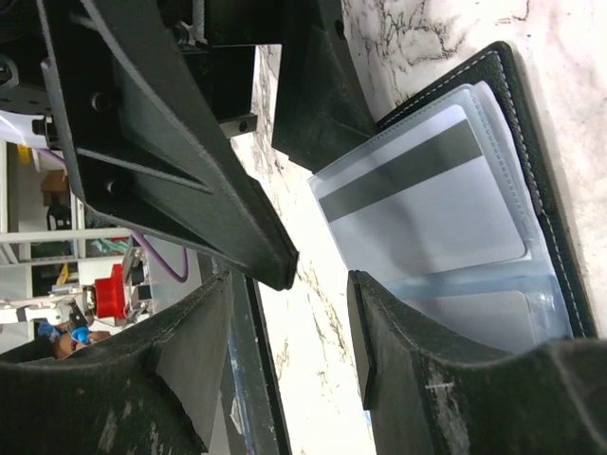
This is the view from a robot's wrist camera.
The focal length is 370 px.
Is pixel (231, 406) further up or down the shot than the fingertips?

down

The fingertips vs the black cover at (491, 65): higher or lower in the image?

lower

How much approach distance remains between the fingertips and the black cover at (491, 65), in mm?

41 mm

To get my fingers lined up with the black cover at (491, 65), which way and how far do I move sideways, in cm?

right by 6.8 cm

